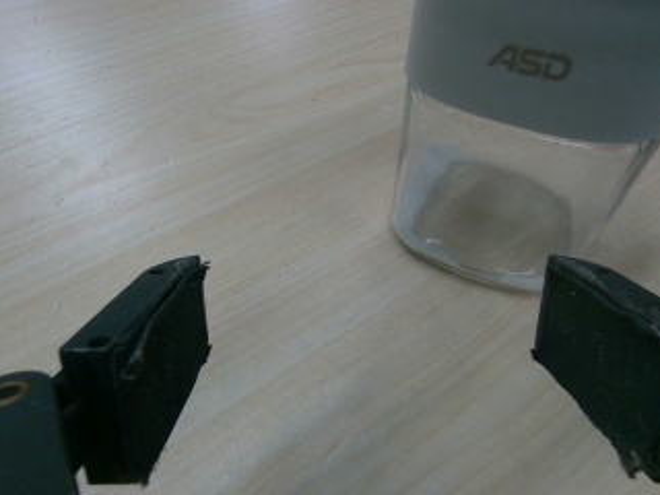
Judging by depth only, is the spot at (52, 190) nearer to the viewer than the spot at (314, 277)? No
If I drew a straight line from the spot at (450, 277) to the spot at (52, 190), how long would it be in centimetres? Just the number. 18.9
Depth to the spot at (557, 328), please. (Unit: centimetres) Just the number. 9.0
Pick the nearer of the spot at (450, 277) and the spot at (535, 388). spot at (535, 388)
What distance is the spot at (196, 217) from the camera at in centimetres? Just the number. 19.9
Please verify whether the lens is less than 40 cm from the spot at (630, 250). Yes
